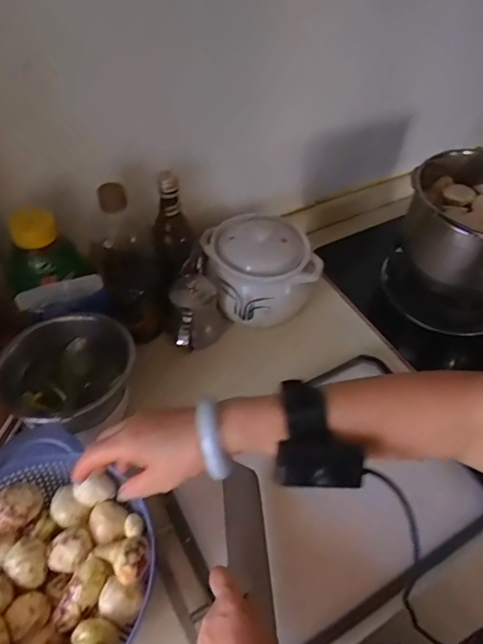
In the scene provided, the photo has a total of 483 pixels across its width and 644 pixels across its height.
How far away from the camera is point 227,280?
732 millimetres

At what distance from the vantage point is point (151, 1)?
2.213ft

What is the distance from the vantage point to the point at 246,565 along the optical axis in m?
0.502

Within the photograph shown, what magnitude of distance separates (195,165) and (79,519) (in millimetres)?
605

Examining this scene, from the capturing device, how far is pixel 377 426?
1.280 ft

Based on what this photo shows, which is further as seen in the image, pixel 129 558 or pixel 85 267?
pixel 85 267

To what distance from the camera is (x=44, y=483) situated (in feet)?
1.774

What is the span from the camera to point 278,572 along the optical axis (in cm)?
50.8

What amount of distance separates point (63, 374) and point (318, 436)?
1.225ft

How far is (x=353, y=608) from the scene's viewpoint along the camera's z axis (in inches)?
19.49

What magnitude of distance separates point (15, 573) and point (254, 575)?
242 mm

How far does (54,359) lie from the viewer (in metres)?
0.627

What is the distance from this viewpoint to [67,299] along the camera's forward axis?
2.052 feet

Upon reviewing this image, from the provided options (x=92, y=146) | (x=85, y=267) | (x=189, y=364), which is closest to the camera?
(x=85, y=267)

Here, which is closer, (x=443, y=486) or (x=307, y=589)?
(x=307, y=589)

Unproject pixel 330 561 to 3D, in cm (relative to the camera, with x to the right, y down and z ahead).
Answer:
(9.6, 25.7, 51.2)

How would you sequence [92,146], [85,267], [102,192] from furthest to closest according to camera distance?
1. [92,146]
2. [85,267]
3. [102,192]

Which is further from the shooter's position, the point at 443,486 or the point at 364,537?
the point at 443,486

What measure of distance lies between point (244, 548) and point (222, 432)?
187mm

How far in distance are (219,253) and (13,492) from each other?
0.417 metres

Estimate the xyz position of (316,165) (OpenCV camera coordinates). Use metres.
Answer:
(0.141, -0.295, 0.881)

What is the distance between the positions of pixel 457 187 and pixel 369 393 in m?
0.522

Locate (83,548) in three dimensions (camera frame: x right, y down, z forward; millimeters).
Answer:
(-166, 236, 501)
